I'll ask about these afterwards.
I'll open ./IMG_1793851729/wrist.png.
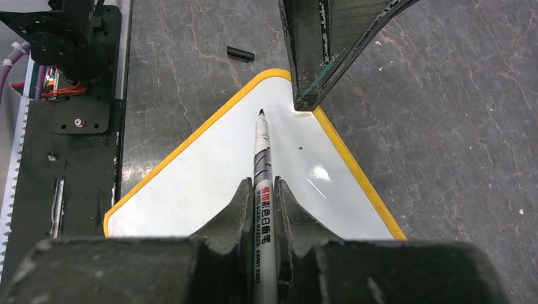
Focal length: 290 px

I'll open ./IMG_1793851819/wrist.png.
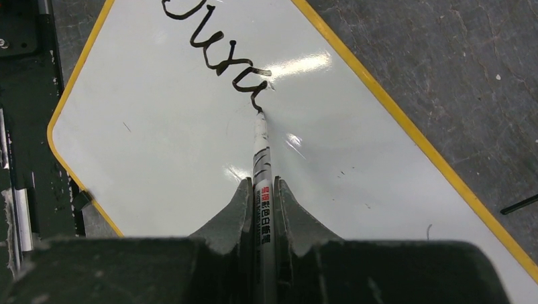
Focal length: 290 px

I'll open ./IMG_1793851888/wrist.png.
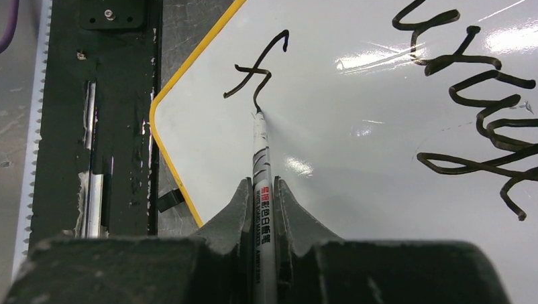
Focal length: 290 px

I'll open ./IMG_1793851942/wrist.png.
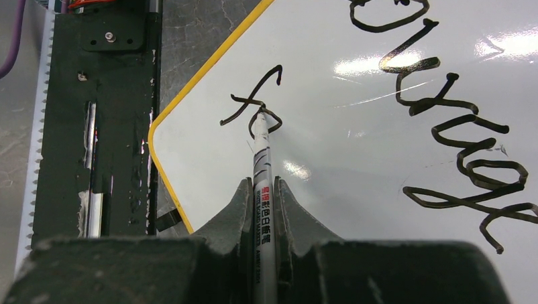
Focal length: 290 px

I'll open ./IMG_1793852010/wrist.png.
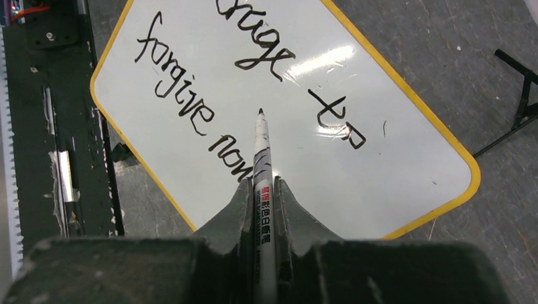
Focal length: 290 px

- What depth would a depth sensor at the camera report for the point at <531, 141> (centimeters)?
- The point at <531, 141> sits 43.3 centimeters from the camera.
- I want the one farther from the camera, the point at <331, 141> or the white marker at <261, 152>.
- Of the pair the point at <331, 141> and the white marker at <261, 152>, the one farther out is the point at <331, 141>.
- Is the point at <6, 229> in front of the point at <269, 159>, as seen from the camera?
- nope
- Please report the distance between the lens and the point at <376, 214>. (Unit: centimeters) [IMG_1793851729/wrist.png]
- Looking through the camera, the point at <376, 214> is about 18.9 centimeters away.
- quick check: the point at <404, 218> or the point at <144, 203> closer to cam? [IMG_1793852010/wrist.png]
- For the point at <404, 218> versus the point at <144, 203>, closer to the camera is the point at <404, 218>.
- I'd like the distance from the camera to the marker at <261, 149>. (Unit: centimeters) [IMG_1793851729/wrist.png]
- Seen from the camera, the marker at <261, 149> lies at a depth of 16.4 centimeters.
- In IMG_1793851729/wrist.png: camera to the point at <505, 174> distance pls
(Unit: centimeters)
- The point at <505, 174> has a depth from the camera of 42.5 centimeters.
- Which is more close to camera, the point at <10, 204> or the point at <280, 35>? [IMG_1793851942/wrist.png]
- In the comparison between the point at <10, 204> and the point at <280, 35>, the closer to the camera is the point at <280, 35>.
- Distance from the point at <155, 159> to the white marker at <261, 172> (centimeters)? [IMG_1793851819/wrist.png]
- The actual distance between the white marker at <261, 172> and the point at <155, 159> is close to 14.1 centimeters.
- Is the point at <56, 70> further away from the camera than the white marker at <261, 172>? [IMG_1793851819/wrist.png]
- yep
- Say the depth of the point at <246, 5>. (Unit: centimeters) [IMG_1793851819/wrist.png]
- The range from the camera to the point at <246, 5> is 17.8 centimeters.
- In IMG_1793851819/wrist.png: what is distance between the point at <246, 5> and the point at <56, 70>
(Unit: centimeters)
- The point at <56, 70> lies at a distance from the point at <246, 5> of about 29.5 centimeters.
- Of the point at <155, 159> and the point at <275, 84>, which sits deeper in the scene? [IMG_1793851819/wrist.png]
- Of the point at <155, 159> and the point at <275, 84>, the camera is farther from the point at <155, 159>.
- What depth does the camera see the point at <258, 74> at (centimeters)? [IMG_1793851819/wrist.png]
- The z-distance from the camera to the point at <258, 74> is 18.6 centimeters.
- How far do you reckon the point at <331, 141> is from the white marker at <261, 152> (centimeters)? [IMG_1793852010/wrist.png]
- The point at <331, 141> and the white marker at <261, 152> are 10.8 centimeters apart.
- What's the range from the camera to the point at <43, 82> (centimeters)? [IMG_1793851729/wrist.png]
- The point at <43, 82> sits 39.4 centimeters from the camera.
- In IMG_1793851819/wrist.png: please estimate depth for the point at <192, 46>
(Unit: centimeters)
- In camera coordinates, the point at <192, 46> has a depth of 19.8 centimeters.
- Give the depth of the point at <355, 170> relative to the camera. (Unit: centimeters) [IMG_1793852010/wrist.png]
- The camera is separated from the point at <355, 170> by 24.5 centimeters.
